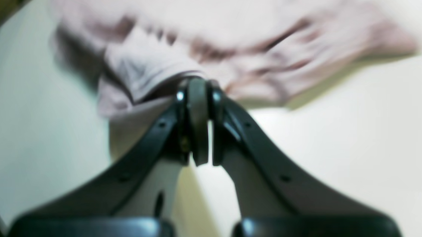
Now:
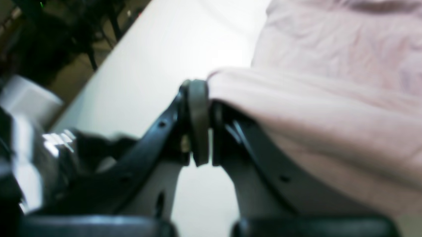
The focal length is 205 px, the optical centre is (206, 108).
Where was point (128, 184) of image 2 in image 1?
on the gripper
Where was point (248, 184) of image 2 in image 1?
on the gripper
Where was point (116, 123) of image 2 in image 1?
[39, 83]
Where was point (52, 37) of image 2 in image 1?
out of view
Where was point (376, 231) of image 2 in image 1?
on the gripper
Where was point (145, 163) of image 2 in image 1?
on the gripper
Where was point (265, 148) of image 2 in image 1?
on the gripper
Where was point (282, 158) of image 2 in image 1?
on the gripper
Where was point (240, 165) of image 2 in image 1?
on the gripper
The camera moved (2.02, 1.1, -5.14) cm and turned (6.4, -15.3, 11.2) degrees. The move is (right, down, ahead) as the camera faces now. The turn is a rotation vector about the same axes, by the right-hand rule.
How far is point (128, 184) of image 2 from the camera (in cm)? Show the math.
Match in image 1: it moves with the camera, so can't triangulate
Depth: about 5.6 cm
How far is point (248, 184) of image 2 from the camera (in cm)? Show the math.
Match in image 1: it moves with the camera, so can't triangulate
Depth: about 7.3 cm
